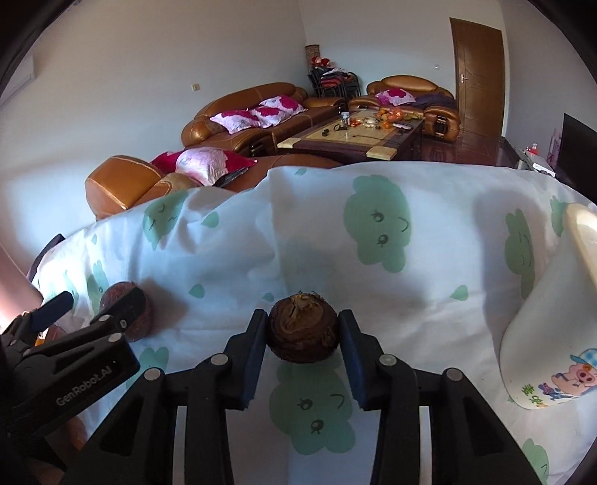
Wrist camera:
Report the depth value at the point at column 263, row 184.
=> Approx. 6.2 in.
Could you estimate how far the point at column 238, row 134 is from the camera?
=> Approx. 69.8 in.
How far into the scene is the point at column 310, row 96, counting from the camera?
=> Approx. 127.6 in.
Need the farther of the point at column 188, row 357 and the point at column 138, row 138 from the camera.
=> The point at column 138, row 138.
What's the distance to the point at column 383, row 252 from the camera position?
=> Approx. 5.5 in.
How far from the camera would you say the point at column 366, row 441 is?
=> Approx. 3.4 in.
